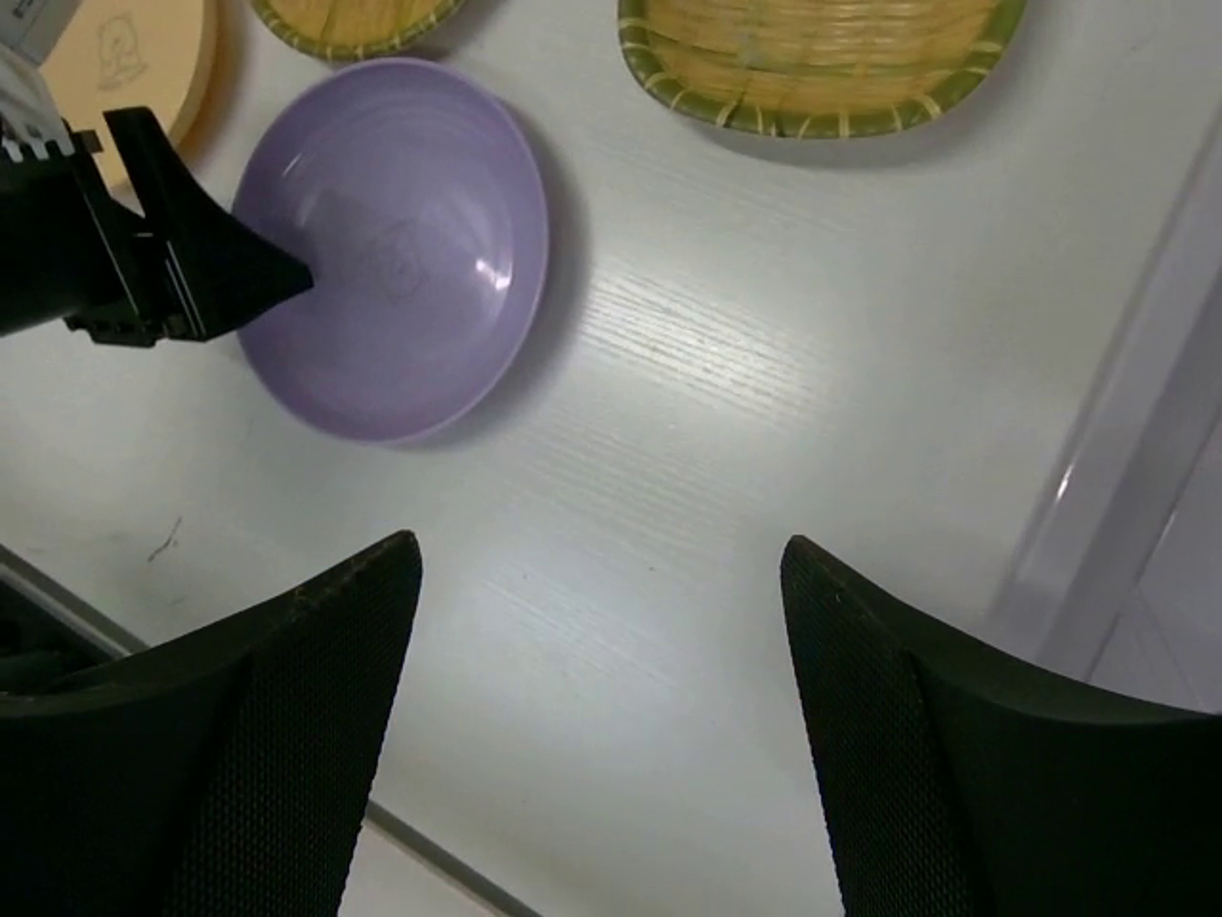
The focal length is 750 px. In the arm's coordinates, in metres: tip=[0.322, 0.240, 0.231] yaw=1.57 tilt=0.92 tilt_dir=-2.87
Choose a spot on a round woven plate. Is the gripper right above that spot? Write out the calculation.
Round woven plate: at (774, 67)
Going straight down, the gripper lands at: (774, 492)
Error right in the picture ≈ 0.004 m
Error up in the picture ≈ 0.190 m
Picture right, in the arm's axes = (cos(yaw), sin(yaw)) = (cos(1.57), sin(1.57)) = (0.001, 1.000)
Picture up, in the arm's axes = (-sin(yaw), cos(yaw)) = (-1.000, 0.001)
Move = error right × picture right + error up × picture up = 0.004 × (0.001, 1.000) + 0.190 × (-1.000, 0.001) = (-0.190, 0.004) m
New position = tip + move = (0.322, 0.240) + (-0.190, 0.004) = (0.132, 0.244) m
Distance to move = √((-0.190)² + 0.004²) = 0.190 m
Lined up (within 0.02 m)? 0.190 ≥ 0.02, so no
